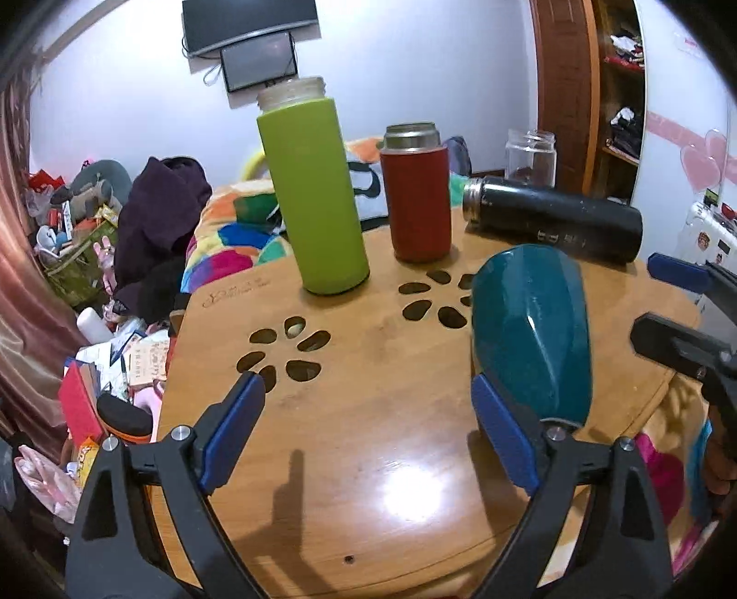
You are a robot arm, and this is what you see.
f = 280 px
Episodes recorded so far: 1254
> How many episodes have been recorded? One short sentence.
So far, 1254 episodes have been recorded.
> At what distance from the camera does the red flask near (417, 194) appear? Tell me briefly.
22.4 centimeters from the camera.
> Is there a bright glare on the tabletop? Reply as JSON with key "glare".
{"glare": true}
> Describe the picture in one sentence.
Open gripper fingers with blue pads reach over a wooden table holding several bottles, a clear jar and a teal cup in a cluttered room.
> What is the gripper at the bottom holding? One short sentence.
Its fingers are open and nothing is held between them.
